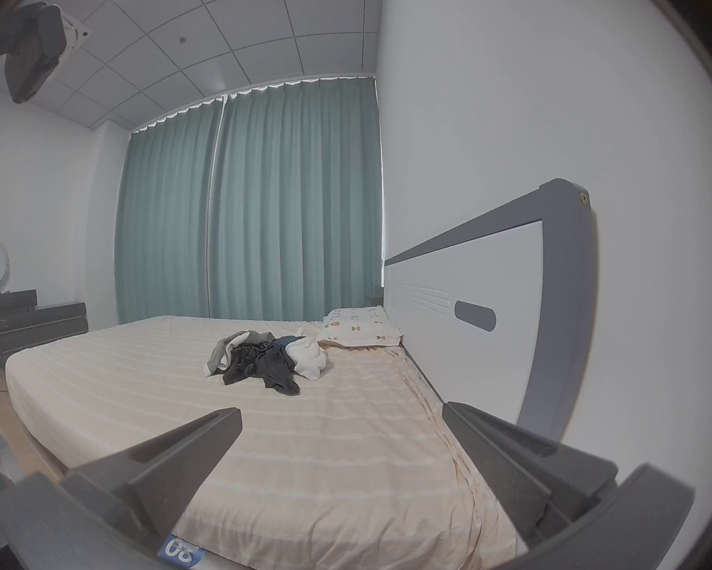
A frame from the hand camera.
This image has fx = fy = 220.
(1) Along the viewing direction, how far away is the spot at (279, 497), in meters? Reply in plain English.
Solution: Looking through the camera, the spot at (279, 497) is about 0.240 m away.
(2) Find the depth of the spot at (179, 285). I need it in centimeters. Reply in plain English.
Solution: From the lens, the spot at (179, 285) is about 191.8 cm away.
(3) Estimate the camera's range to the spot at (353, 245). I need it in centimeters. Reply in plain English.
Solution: The spot at (353, 245) lies at roughly 198.5 cm from the camera.
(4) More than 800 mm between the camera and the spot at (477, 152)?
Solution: no
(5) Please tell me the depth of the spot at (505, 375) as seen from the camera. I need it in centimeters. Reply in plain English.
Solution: The estimated depth of the spot at (505, 375) from the camera is 28.7 cm.
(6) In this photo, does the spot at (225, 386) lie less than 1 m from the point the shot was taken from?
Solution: yes
